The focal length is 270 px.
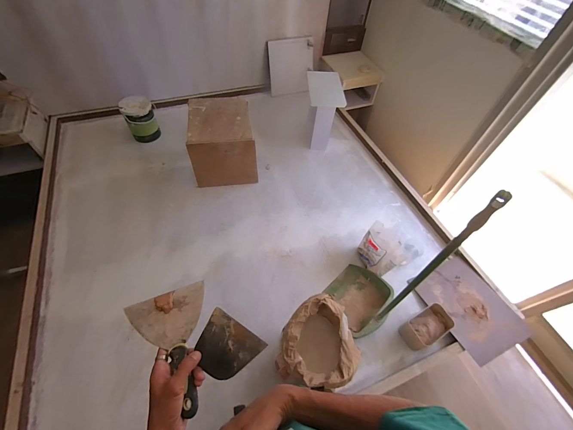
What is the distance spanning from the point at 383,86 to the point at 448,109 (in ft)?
1.989

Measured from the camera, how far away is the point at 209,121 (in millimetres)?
1343

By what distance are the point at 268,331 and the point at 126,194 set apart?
1.028 m

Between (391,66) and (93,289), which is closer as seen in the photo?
(93,289)

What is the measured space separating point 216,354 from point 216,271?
2.566 ft

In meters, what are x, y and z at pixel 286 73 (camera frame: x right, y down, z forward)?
(0.002, -1.044, 1.971)

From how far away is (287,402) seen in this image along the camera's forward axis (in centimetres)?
37.1

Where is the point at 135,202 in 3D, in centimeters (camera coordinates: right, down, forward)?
(-78.7, -6.3, 139.1)

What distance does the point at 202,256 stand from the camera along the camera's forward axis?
1237 mm

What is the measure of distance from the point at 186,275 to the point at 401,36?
2010mm

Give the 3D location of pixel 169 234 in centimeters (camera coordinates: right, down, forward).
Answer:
(-57.1, 9.4, 130.2)

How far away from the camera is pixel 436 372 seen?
1375 millimetres

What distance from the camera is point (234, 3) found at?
1694 mm

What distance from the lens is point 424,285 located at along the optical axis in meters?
1.225

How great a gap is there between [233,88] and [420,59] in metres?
1.292

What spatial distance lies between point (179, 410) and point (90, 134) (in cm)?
188.3

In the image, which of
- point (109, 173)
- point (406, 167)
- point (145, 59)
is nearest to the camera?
point (109, 173)

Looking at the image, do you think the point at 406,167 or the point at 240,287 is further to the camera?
the point at 406,167

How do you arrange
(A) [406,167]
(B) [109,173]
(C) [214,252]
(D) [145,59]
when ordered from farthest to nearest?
1. (A) [406,167]
2. (D) [145,59]
3. (B) [109,173]
4. (C) [214,252]

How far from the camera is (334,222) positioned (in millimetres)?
1383

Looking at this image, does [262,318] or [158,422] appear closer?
[158,422]

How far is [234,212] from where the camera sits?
1381 millimetres

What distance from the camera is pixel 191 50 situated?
1804 mm
